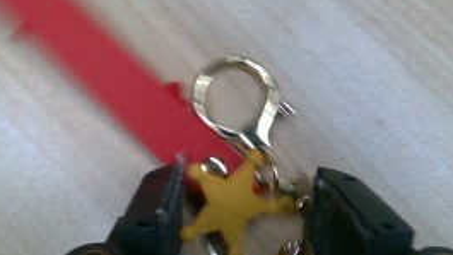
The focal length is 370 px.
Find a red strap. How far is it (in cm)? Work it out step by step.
Location: (146, 105)
Opposite edges: (88, 89), (125, 50)
Span in pixels = √((125 − 88)² + (89 − 50)²) = 54 px
True span ≈ 1.6 cm
Distance from the camera = focal length × true span ÷ span in pixels = 370 × 1.6 ÷ 54 = 11.0 cm
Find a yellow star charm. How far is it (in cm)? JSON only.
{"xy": [233, 202], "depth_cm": 10.6}
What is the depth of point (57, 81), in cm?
10.8
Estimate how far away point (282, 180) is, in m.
0.109
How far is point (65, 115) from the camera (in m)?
0.109
